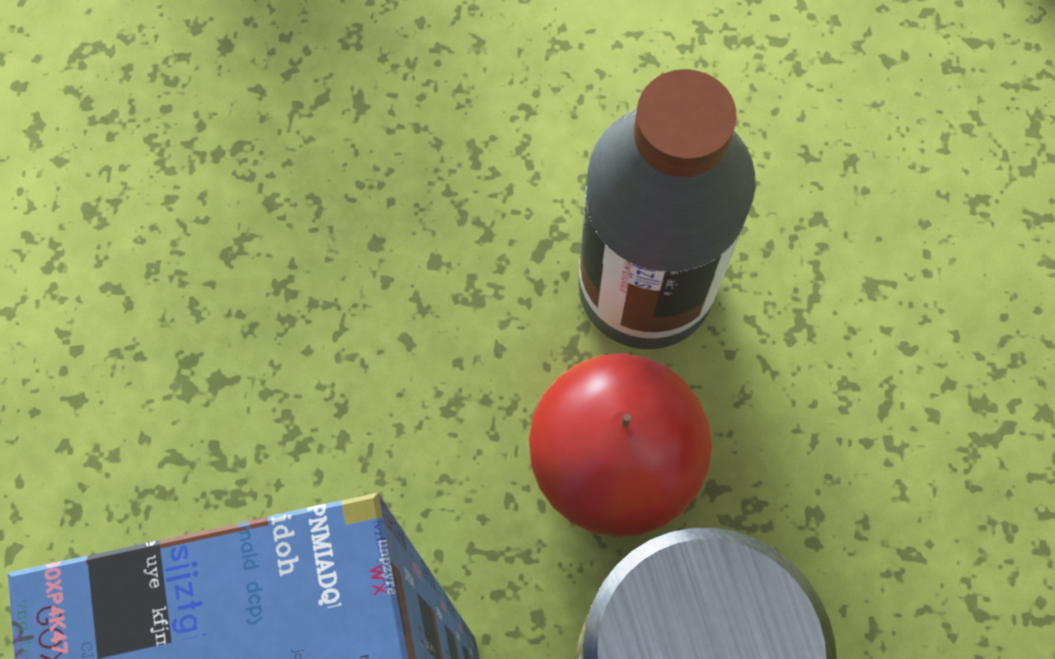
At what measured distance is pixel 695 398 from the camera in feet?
1.449

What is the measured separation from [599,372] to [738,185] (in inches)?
3.37

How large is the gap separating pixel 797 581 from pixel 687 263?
0.111 m

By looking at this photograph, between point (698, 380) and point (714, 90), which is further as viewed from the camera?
point (698, 380)

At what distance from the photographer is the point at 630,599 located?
0.357 m

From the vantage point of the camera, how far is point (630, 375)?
43.3 cm

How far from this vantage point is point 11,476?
1.582 feet

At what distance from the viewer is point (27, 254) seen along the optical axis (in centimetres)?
51.2

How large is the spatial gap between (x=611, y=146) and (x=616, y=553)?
16.3 cm

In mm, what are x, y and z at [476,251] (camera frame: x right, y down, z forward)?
(-21, -33, 510)

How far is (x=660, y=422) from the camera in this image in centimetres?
42.4

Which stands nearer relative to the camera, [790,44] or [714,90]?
[714,90]

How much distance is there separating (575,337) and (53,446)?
0.213 metres

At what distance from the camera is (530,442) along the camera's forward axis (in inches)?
17.58

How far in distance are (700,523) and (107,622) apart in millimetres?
324

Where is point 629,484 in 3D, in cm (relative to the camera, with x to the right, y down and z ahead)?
(3.5, 5.4, 42.1)

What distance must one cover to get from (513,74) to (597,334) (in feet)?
0.412

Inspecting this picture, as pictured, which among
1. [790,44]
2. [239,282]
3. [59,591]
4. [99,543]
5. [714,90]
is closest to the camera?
[59,591]

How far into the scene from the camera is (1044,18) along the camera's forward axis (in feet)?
1.781

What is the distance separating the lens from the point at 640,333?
477 mm

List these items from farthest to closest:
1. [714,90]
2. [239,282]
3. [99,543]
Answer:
[239,282] > [99,543] > [714,90]

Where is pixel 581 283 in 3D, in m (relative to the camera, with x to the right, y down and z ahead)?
(0.022, -0.018, 0.486)
